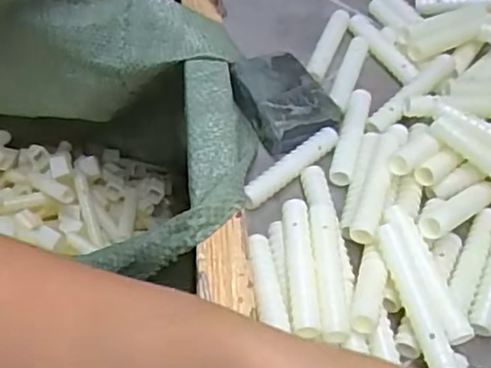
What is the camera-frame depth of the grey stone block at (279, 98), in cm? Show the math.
Edges: (242, 58), (297, 146)
True span parallel to the image plane ≈ 7.0 cm
Apparent span = √((297 - 242)² + (146 - 58)²) = 104 px
Focal length ≈ 610 px
Distance = focal length × true span / apparent span = 610 × 7.0 / 104 = 41.1 cm
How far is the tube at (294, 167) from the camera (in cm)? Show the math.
Edges: (245, 201), (337, 132)
True span parallel to the image plane ≈ 7.1 cm
Apparent span = √((337 - 245)² + (201 - 132)²) = 115 px
Distance = focal length × true span / apparent span = 610 × 7.1 / 115 = 37.7 cm
